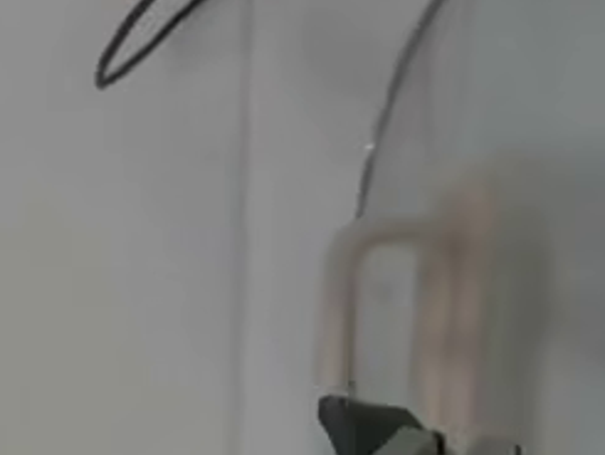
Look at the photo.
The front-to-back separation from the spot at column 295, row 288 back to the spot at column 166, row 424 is 115mm.
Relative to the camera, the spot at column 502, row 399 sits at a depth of 267mm.
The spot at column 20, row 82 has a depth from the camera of 595mm.
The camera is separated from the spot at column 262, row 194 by 593mm.
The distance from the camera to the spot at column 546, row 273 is 268mm.
